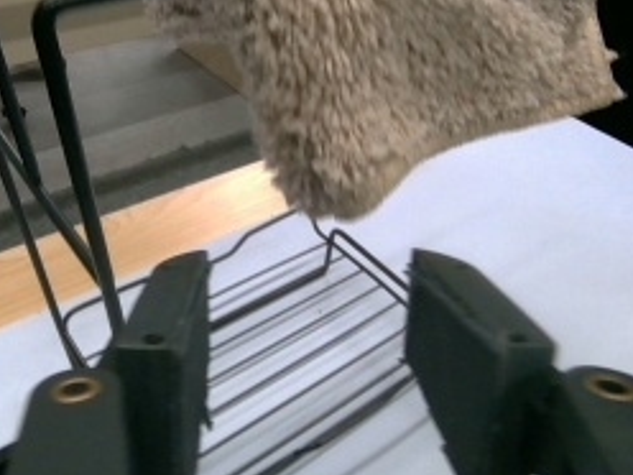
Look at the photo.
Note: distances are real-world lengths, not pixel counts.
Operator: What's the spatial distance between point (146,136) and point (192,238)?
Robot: 127.4 cm
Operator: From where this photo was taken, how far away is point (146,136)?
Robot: 163.3 cm
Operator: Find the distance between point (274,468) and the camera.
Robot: 30.6 cm
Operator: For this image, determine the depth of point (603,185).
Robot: 57.1 cm
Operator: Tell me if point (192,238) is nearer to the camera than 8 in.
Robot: No
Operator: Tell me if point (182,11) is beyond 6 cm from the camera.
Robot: Yes
